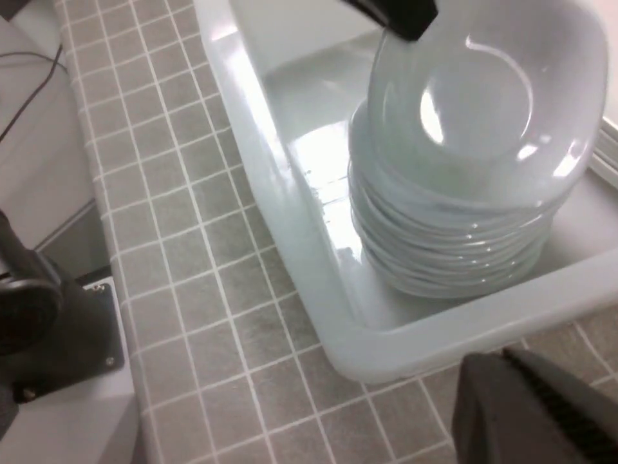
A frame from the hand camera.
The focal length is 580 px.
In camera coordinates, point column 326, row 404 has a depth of 423 millimeters.
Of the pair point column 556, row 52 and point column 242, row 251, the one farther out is point column 242, row 251.
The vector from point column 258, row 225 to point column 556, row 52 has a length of 286 millimeters.
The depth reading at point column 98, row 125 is 600 millimeters.
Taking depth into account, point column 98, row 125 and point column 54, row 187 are 202 millimeters apart.
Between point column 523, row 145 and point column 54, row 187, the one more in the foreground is point column 523, row 145.
